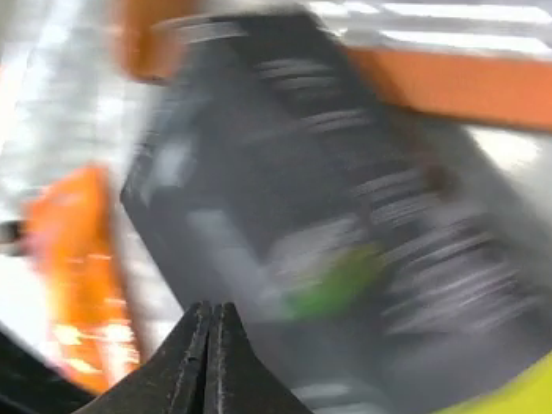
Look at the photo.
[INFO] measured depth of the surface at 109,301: 319 millimetres
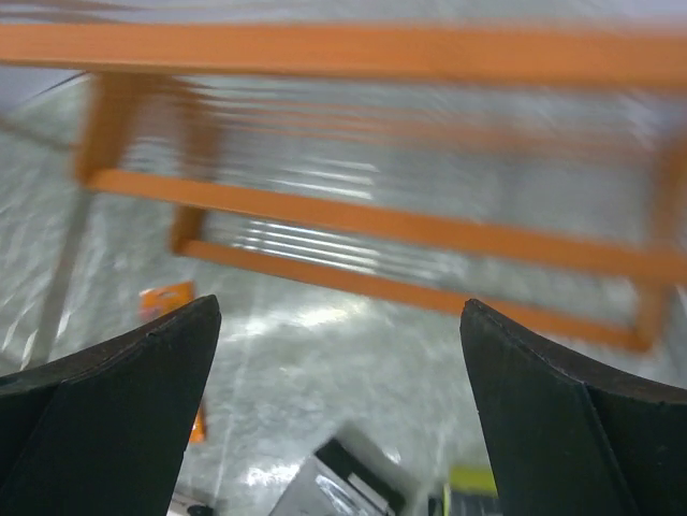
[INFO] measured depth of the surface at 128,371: 91 millimetres
